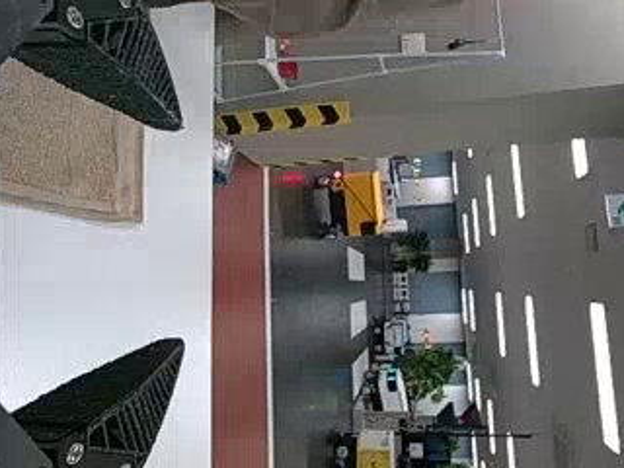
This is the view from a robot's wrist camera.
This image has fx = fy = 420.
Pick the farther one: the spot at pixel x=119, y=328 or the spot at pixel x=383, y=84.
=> The spot at pixel x=383, y=84 sits farther back.
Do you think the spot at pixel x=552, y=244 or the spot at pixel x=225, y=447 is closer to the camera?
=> I'd say the spot at pixel x=225, y=447.
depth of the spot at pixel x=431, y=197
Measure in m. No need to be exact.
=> It's about 10.4 meters away.
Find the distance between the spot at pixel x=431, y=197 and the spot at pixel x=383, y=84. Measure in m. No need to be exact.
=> Somewhere around 8.6 meters.
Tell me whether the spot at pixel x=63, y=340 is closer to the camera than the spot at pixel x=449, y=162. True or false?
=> True
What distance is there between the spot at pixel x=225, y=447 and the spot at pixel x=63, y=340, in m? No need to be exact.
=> I'd say 2.4 meters.
